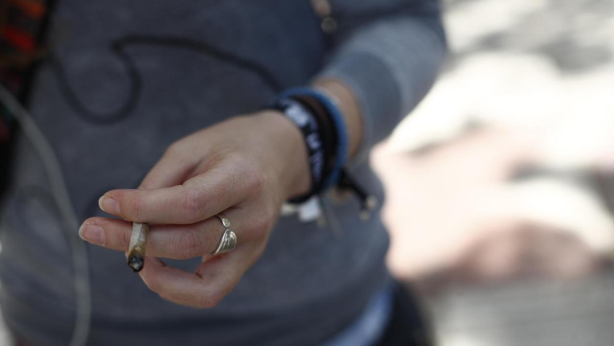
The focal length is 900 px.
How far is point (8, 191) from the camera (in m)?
0.669
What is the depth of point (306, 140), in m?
0.546
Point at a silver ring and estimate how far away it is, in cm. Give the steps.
Pixel: (225, 237)
Edges: (224, 251), (225, 216)
Apparent span = √((225 - 224)² + (251 - 216)²) = 35 px
Real span ≈ 1.8 cm
Depth = focal length · real span / apparent span = 900 · 1.8 / 35 = 46.3 cm
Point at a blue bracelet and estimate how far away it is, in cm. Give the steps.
Pixel: (335, 122)
Edges: (310, 88), (338, 178)
Apparent span = √((338 - 310)² + (178 - 88)²) = 94 px
Real span ≈ 5.9 cm
Depth = focal length · real span / apparent span = 900 · 5.9 / 94 = 56.5 cm
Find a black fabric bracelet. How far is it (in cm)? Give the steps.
Pixel: (310, 141)
Edges: (294, 99), (316, 192)
Apparent span = √((316 - 294)² + (192 - 99)²) = 96 px
Real span ≈ 5.9 cm
Depth = focal length · real span / apparent span = 900 · 5.9 / 96 = 55.3 cm
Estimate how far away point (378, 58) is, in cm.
63.0
